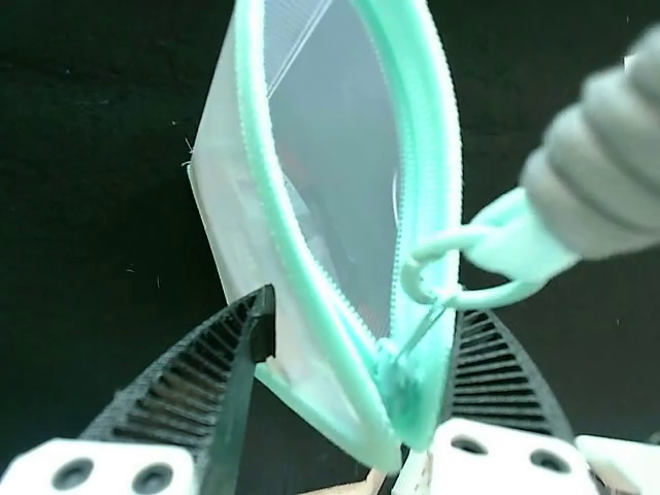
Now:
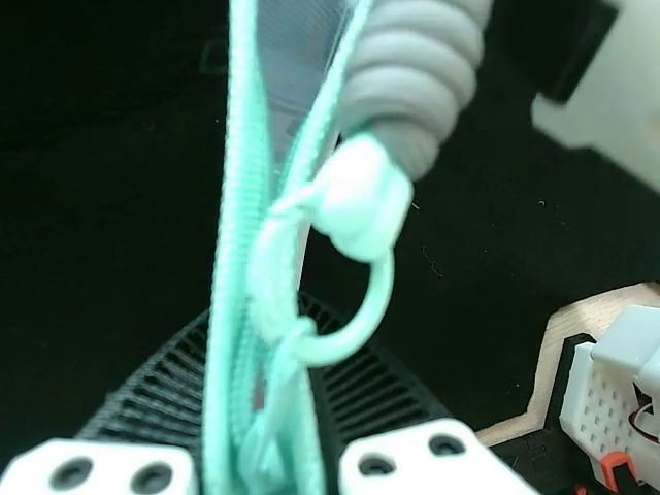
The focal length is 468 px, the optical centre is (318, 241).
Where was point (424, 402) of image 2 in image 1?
on the gripper
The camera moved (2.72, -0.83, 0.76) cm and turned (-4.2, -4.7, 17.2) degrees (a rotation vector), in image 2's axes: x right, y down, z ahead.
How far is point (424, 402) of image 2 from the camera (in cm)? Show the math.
Same point in image 1: it moves with the camera, so can't triangulate
Depth ≈ 9.0 cm
